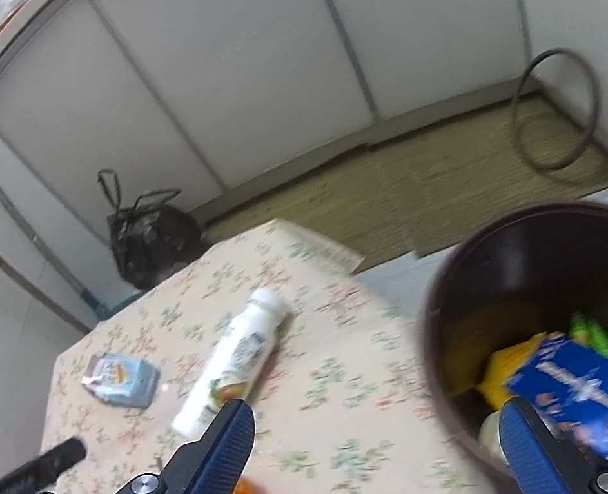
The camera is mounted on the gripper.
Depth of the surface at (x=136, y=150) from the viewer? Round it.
That's 87 cm.
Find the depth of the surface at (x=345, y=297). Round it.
Estimated at 39 cm.
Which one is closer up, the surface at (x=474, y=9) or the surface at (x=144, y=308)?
the surface at (x=144, y=308)
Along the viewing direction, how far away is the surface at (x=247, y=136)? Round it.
Somewhere near 89 cm.
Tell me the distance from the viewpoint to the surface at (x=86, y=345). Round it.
It's 54 cm away.
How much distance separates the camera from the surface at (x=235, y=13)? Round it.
Approximately 68 cm.
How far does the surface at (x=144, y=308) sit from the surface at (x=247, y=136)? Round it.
Straight line: 50 cm.
